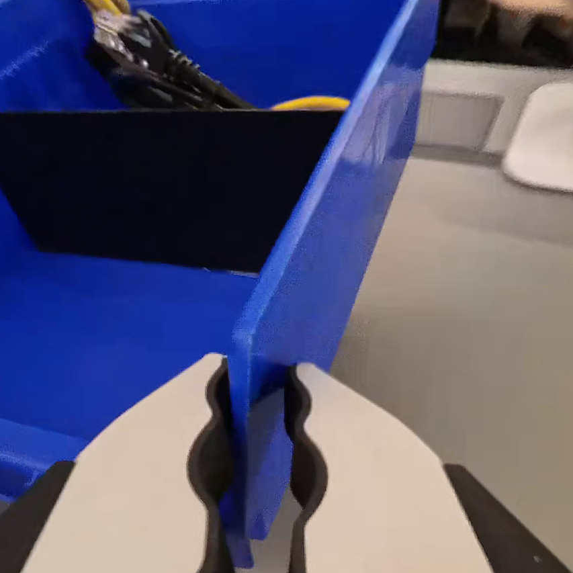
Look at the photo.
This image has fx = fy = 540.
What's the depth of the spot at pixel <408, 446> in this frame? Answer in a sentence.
That's 0.095 m.

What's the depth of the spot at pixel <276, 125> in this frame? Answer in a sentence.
That's 0.218 m.

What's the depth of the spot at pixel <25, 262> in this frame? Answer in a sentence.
That's 0.297 m.

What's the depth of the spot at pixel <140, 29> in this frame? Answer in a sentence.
That's 0.324 m.

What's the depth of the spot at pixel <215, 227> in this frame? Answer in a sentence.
That's 0.254 m.

